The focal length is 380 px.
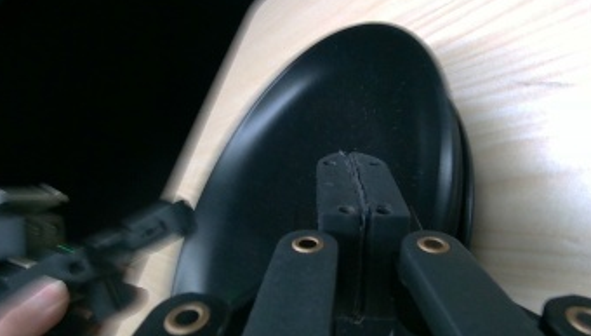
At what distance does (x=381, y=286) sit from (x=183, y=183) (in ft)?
1.36

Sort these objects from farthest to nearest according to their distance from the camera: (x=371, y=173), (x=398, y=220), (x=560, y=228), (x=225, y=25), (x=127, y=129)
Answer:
(x=225, y=25), (x=127, y=129), (x=560, y=228), (x=371, y=173), (x=398, y=220)

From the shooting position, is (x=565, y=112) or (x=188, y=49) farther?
(x=188, y=49)

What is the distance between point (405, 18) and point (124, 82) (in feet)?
3.97

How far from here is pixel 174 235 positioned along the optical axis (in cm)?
25.6

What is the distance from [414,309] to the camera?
67mm

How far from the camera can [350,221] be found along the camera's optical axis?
0.253 ft

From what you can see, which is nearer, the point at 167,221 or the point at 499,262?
the point at 499,262

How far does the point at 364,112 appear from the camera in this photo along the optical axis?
0.660 ft

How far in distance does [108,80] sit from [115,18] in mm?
215

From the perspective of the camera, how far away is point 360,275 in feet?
0.27

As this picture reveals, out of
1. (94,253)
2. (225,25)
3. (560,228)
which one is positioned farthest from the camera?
(225,25)

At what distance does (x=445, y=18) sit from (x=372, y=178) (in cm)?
17.4

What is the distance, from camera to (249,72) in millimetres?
460

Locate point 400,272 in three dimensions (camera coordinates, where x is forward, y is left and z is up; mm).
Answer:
(72, -20, -20)

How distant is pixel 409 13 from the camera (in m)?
0.25

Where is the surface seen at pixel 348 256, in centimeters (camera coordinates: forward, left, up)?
(7.9, -1.1, -1.8)

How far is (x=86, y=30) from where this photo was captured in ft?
3.95

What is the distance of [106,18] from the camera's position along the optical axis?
48.98 inches

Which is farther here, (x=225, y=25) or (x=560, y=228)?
(x=225, y=25)

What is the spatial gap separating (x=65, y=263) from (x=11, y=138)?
108.0 centimetres

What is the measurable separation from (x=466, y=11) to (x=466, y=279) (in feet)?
0.65

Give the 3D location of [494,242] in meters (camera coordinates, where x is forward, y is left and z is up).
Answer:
(0.142, -0.077, -0.029)
